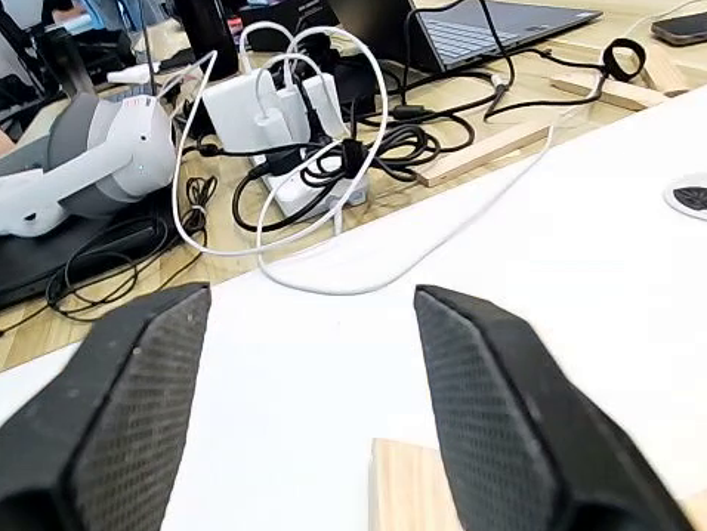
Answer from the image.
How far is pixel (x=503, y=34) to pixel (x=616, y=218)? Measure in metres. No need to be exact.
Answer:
It comes to 0.40 metres.
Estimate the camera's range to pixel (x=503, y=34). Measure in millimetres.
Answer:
Looks like 616 millimetres.
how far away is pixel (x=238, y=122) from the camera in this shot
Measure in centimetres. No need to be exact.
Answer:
Looks like 42 centimetres.
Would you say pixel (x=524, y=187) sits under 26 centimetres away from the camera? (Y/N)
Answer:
N
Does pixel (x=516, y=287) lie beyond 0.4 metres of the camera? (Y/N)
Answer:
N
